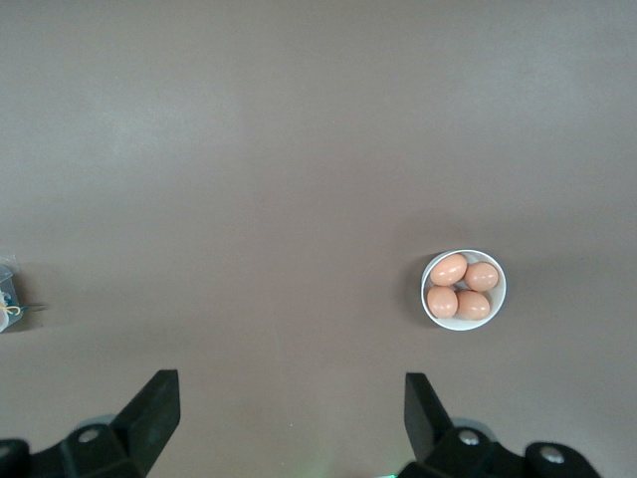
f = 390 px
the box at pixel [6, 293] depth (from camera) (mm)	564
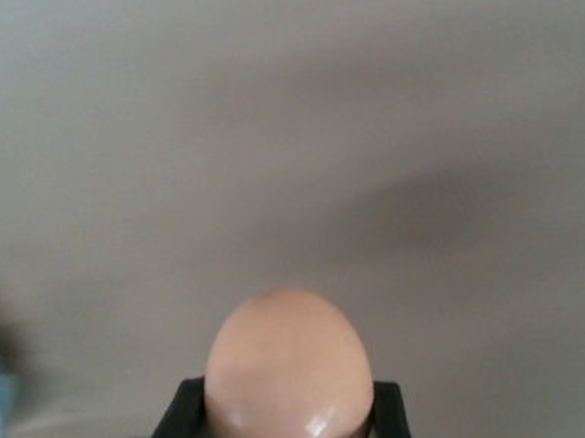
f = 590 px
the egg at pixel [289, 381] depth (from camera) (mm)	142
